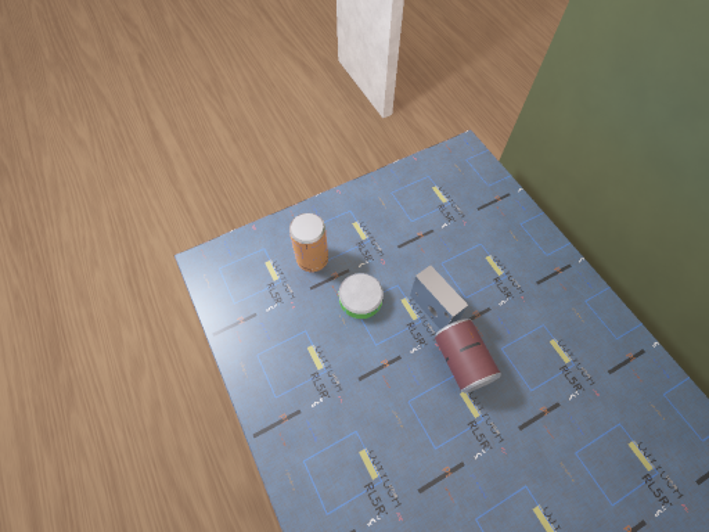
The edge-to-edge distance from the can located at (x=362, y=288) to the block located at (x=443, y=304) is 5 cm.
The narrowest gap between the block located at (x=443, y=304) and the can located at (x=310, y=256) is 18 cm.
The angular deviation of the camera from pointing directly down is 27°.
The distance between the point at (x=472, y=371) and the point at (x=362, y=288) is 25 cm.
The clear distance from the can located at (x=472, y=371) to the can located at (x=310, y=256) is 26 cm.
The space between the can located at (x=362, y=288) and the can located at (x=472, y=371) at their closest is 12 cm.
